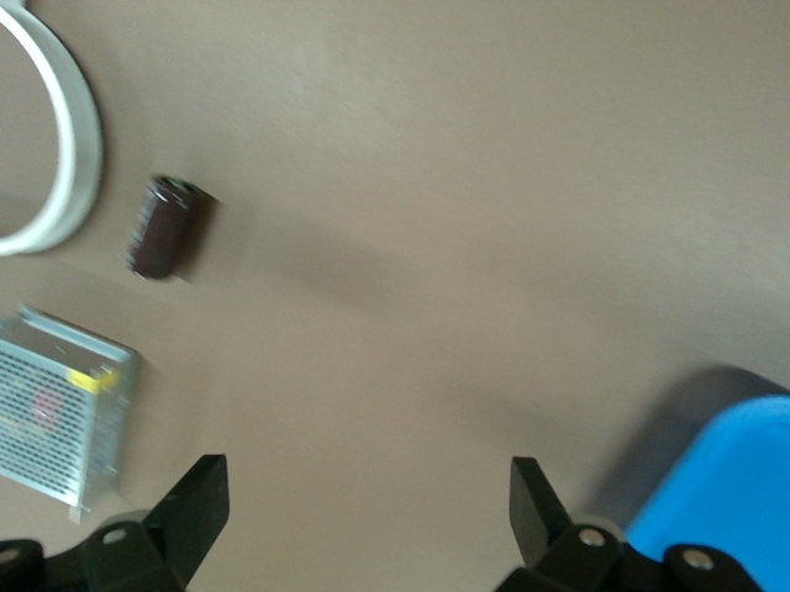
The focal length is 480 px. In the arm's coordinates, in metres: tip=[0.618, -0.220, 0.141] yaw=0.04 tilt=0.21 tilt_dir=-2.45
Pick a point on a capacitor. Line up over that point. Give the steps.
Capacitor: at (163, 226)
Where the gripper would land: (420, 350)
Gap right in the image ≈ -0.154 m
Gap up in the image ≈ 0.082 m
Image right, in the arm's axes = (cos(yaw), sin(yaw)) = (cos(0.04), sin(0.04)) = (0.999, 0.040)
Image up, in the arm's axes = (-sin(yaw), cos(yaw)) = (-0.040, 0.999)
Move = gap right × image right + gap up × image up = -0.154 × (0.999, 0.040) + 0.082 × (-0.040, 0.999) = (-0.157, 0.076) m
Goal = tip + move = (0.618, -0.220) + (-0.157, 0.076) = (0.461, -0.144) m
Distance to move = √((-0.157)² + 0.076²) = 0.174 m
Lined up already (within 0.02 m)? 0.174 ≥ 0.02, so no
